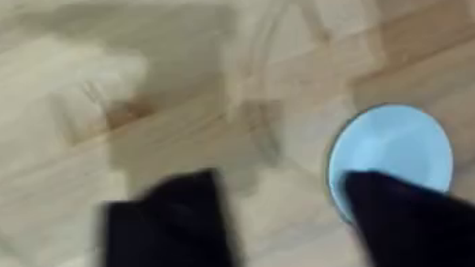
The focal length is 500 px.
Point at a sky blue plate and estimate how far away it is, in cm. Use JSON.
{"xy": [394, 140], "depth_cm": 43.6}
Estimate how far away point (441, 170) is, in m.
0.442
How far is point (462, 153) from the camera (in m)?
0.449
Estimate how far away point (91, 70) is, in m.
0.406
